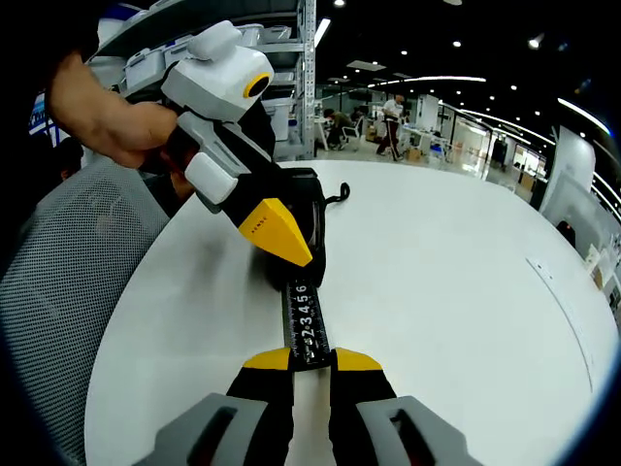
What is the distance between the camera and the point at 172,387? 9.2 cm
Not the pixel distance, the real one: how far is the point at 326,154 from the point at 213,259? 375.6 cm
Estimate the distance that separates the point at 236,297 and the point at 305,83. 96.8 cm
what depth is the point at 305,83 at 72.5 cm
